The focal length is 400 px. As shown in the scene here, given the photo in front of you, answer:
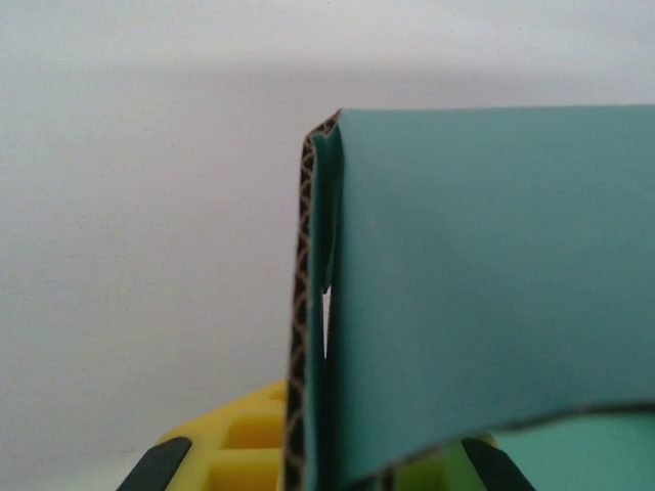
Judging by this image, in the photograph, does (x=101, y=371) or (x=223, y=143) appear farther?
(x=223, y=143)

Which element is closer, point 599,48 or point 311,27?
point 311,27

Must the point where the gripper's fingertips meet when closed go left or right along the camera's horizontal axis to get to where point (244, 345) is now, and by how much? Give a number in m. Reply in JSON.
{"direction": "left", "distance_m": 0.031}

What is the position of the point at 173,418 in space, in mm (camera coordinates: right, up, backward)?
(-50, -58, -134)

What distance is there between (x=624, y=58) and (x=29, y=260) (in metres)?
0.38

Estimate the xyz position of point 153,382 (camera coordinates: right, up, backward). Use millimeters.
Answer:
(-58, -46, -135)

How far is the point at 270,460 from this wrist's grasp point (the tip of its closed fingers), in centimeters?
3.6

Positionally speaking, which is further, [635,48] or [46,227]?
[635,48]

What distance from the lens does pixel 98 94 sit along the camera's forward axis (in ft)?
0.52

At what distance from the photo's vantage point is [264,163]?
173 millimetres

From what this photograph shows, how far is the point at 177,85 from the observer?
17.2cm

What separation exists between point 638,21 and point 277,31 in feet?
0.98

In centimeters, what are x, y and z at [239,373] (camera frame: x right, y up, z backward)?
(-3.0, -4.6, -14.4)

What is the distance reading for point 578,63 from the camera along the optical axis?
270 millimetres

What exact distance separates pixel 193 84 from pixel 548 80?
0.22m

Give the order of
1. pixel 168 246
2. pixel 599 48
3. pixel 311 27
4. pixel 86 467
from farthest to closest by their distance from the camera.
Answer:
1. pixel 599 48
2. pixel 311 27
3. pixel 168 246
4. pixel 86 467

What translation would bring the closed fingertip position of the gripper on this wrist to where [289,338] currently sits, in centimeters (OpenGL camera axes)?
(-1.5, 0.0, -5.9)

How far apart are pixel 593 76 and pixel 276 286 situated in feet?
0.88

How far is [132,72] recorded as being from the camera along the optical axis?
16.7 centimetres

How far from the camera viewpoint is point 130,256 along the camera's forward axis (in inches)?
5.72

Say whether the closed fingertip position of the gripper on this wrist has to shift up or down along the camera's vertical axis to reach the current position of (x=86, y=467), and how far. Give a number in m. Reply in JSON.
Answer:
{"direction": "down", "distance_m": 0.034}

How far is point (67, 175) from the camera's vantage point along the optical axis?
0.15 meters

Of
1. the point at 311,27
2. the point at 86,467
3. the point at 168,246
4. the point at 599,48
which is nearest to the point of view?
the point at 86,467

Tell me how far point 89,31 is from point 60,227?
88 mm

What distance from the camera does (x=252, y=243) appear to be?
0.16m

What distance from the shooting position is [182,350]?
0.14 m

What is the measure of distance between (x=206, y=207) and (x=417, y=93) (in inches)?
5.09
